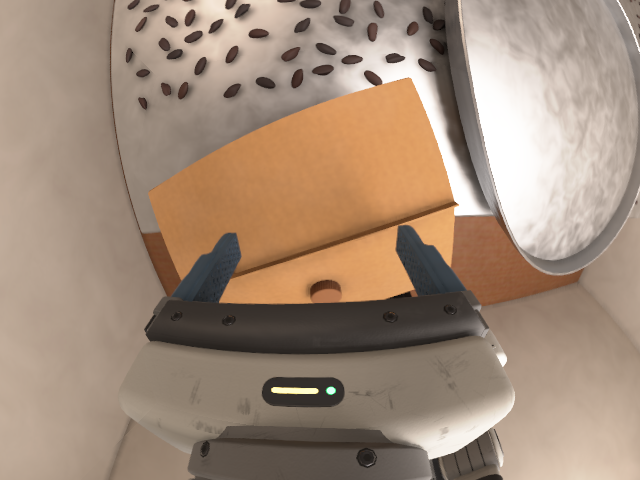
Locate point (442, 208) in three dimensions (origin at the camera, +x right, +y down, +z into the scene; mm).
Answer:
(100, -26, 179)

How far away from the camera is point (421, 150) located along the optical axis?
0.577 feet

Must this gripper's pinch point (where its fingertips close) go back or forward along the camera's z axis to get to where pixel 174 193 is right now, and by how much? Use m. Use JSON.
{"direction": "forward", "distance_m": 0.041}

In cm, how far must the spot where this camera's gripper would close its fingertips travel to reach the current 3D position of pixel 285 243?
5.0

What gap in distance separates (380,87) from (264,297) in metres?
0.229

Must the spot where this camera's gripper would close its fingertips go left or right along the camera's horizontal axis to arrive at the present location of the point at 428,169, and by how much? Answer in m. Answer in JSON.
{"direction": "right", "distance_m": 0.091}

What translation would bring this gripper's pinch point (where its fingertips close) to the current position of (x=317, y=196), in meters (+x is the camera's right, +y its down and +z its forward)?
(0.000, -0.036, 0.030)

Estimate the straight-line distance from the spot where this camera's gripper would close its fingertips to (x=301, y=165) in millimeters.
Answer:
67

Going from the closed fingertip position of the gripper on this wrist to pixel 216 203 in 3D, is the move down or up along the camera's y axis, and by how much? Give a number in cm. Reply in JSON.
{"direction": "up", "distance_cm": 3.4}

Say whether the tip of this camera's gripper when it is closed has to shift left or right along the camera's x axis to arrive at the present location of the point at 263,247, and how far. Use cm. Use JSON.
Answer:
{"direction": "left", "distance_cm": 4.7}

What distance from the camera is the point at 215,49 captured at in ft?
0.912

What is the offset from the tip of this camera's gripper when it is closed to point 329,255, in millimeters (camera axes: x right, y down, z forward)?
(10, 13, 47)

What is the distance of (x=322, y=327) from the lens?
0.220 ft

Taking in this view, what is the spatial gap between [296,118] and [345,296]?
0.185 m

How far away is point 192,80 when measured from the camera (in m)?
0.300

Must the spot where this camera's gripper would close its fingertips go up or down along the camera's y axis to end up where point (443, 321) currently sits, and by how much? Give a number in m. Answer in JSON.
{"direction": "down", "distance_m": 0.024}

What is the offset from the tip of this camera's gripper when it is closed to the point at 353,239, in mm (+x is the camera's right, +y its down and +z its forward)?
(29, -1, 27)

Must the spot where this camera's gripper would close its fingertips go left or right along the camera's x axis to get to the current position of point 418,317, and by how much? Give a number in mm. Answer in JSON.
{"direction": "right", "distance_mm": 32}

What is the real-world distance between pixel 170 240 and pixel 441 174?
0.265m

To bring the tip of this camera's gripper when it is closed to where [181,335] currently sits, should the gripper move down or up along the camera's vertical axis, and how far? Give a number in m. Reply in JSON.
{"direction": "down", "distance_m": 0.029}
